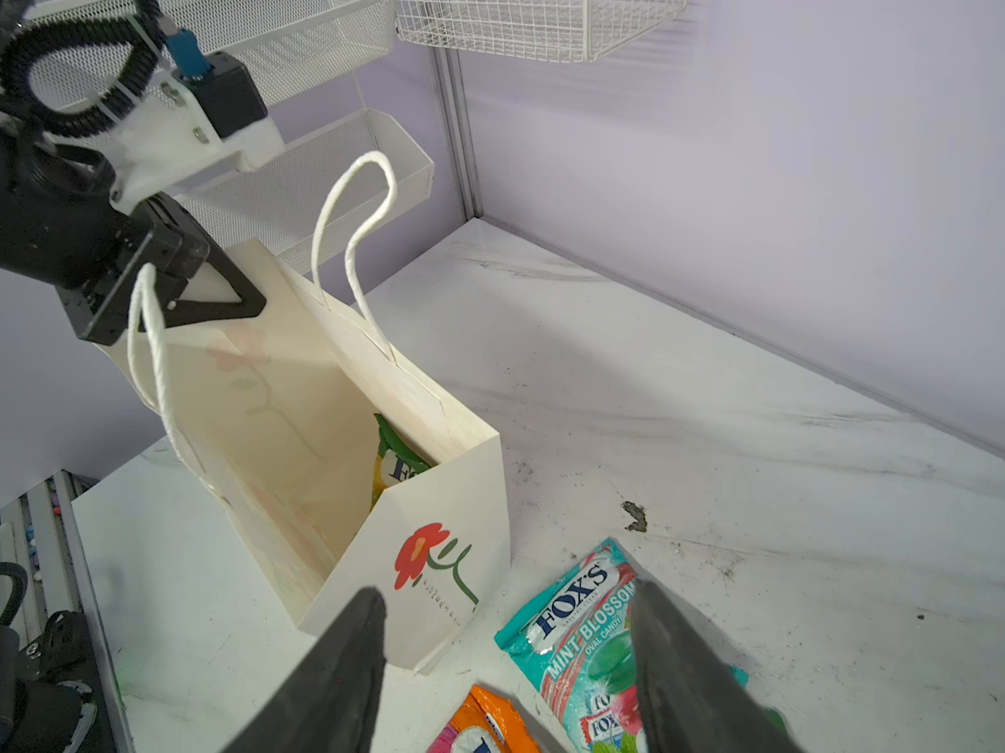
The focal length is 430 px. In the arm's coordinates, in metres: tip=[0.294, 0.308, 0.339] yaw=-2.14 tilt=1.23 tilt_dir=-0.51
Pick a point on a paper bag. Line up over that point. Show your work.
Paper bag: at (266, 390)
Going straight down, the gripper lands at: (559, 737)
Offset right in the picture ≈ -0.202 m
Offset up in the picture ≈ 0.186 m
Picture right, in the arm's axes = (cos(yaw), sin(yaw)) = (cos(-2.14), sin(-2.14)) = (-0.539, -0.842)
Picture up, in the arm's axes = (-sin(yaw), cos(yaw)) = (0.842, -0.539)
Move = offset right × picture right + offset up × picture up = -0.202 × (-0.539, -0.842) + 0.186 × (0.842, -0.539) = (0.265, 0.070) m
Goal = tip + move = (0.294, 0.308) + (0.265, 0.070) = (0.559, 0.378) m
Length of the move = √(0.265² + 0.070²) = 0.274 m
Lined up already (within 0.02 m)? 0.274 ≥ 0.02, so no
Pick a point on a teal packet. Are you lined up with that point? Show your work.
Teal packet: at (566, 638)
Going straight down, the gripper lands at: (559, 737)
Offset right in the picture ≈ 0.013 m
Offset up in the picture ≈ 0.054 m
Picture right, in the arm's axes = (cos(yaw), sin(yaw)) = (cos(-2.14), sin(-2.14)) = (-0.539, -0.842)
Picture up, in the arm's axes = (-sin(yaw), cos(yaw)) = (0.842, -0.539)
Move = offset right × picture right + offset up × picture up = 0.013 × (-0.539, -0.842) + 0.054 × (0.842, -0.539) = (0.038, -0.040) m
Goal = tip + move = (0.294, 0.308) + (0.038, -0.040) = (0.332, 0.268) m
Length of the move = √(0.038² + (-0.040)²) = 0.055 m
Lined up (within 0.02 m)? 0.055 ≥ 0.02, so no
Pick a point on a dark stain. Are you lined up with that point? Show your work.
Dark stain: at (629, 506)
Going straight down, the gripper lands at: (559, 737)
Offset right in the picture ≈ 0.088 m
Offset up in the picture ≈ 0.168 m
Picture right, in the arm's axes = (cos(yaw), sin(yaw)) = (cos(-2.14), sin(-2.14)) = (-0.539, -0.842)
Picture up, in the arm's axes = (-sin(yaw), cos(yaw)) = (0.842, -0.539)
Move = offset right × picture right + offset up × picture up = 0.088 × (-0.539, -0.842) + 0.168 × (0.842, -0.539) = (0.094, -0.165) m
Goal = tip + move = (0.294, 0.308) + (0.094, -0.165) = (0.388, 0.143) m
Length of the move = √(0.094² + (-0.165)²) = 0.190 m
Lined up (within 0.02 m)? 0.190 ≥ 0.02, so no
